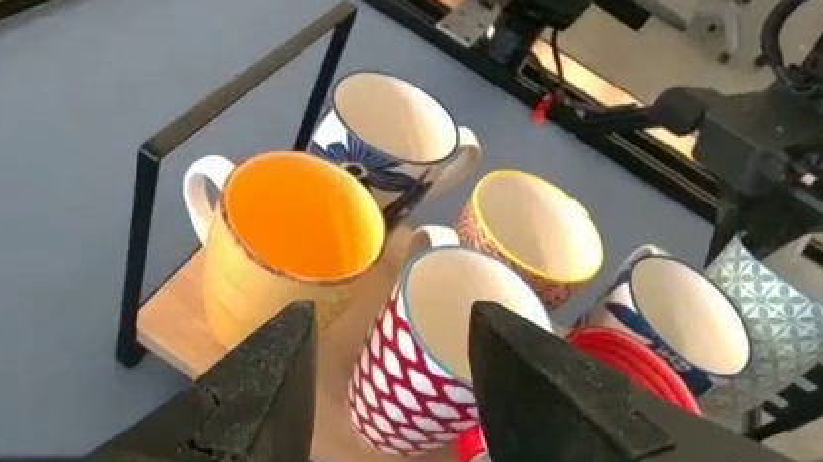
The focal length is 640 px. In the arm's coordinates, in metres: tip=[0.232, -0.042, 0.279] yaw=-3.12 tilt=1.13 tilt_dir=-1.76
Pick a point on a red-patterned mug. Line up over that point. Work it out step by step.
Red-patterned mug: pixel (421, 356)
Where the gripper would land: below the picture
Offset right in the picture ≈ 0.091 m
Offset up in the picture ≈ 0.089 m
Picture right, in the arm's axes = (cos(yaw), sin(yaw)) = (cos(-3.12), sin(-3.12)) = (-1.000, -0.022)
Picture up, in the arm's axes = (-sin(yaw), cos(yaw)) = (0.022, -1.000)
Move = offset right × picture right + offset up × picture up = 0.091 × (-1.000, -0.022) + 0.089 × (0.022, -1.000) = (-0.089, -0.091) m
Target = tip + move = (0.232, -0.042) + (-0.089, -0.091) = (0.143, -0.133) m
Length of the move = √((-0.089)² + (-0.091)²) = 0.127 m
Lined up before moving (within 0.02 m)? 0.127 ≥ 0.02, so no
